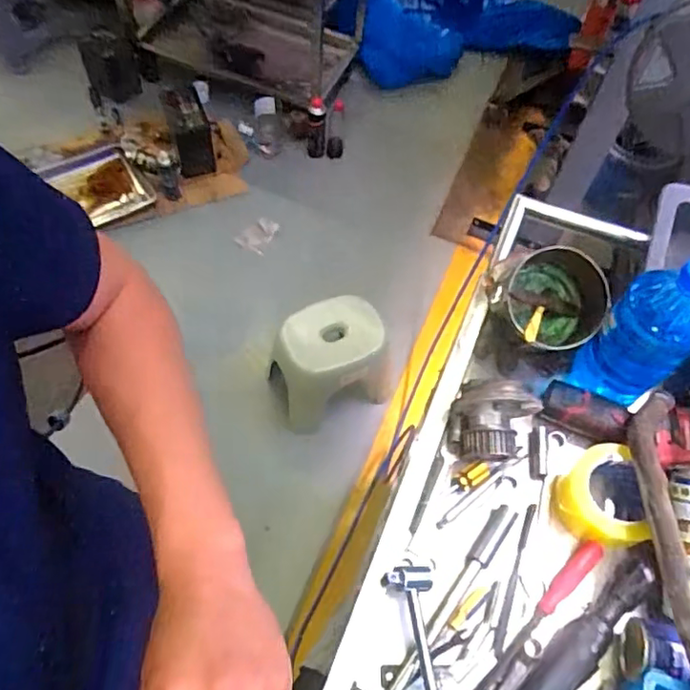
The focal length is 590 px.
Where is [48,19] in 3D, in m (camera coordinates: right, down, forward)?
(-1.183, -1.291, 2.367)

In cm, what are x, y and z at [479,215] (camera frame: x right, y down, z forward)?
(46.2, -44.5, 206.1)

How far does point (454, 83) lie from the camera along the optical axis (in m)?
2.291

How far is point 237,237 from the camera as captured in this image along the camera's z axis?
200.9 centimetres

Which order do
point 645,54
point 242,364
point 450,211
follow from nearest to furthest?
point 645,54, point 242,364, point 450,211

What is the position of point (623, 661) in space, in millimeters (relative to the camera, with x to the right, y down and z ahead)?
(290, 331, 612)

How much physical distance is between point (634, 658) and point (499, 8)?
7.834 ft

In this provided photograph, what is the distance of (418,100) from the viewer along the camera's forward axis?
2.237m

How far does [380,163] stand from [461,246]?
425 millimetres

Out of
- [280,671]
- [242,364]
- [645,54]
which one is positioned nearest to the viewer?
[280,671]

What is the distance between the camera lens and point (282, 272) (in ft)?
6.941

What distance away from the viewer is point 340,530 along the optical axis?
1505 mm

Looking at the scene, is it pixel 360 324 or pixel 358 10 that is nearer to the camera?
pixel 360 324

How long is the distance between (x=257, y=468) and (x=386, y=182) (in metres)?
1.129

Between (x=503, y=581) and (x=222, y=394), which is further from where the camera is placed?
(x=222, y=394)

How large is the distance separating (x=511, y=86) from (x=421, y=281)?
2.730 feet

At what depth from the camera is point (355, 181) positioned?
2.142 m

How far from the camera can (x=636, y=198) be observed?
6.336 feet

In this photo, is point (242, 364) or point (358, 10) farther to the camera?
point (358, 10)

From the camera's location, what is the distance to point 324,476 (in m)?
1.598

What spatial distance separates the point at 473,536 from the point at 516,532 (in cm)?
5.2

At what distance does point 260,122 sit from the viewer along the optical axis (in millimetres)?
2201

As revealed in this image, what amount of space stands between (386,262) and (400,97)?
649mm
